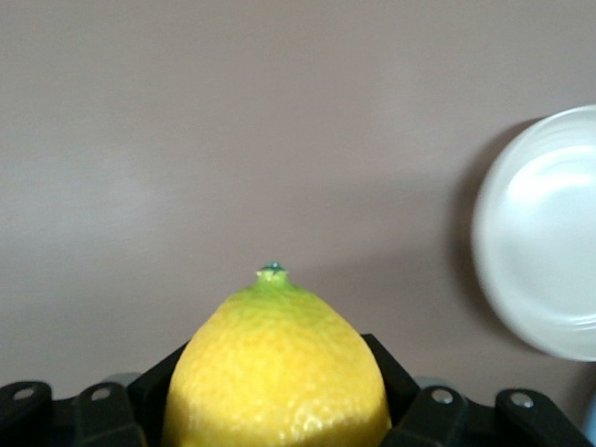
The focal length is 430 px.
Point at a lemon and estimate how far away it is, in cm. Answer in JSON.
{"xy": [277, 379], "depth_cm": 10.2}
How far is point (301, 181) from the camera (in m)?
0.332
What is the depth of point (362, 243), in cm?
33.6
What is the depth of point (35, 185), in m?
0.312
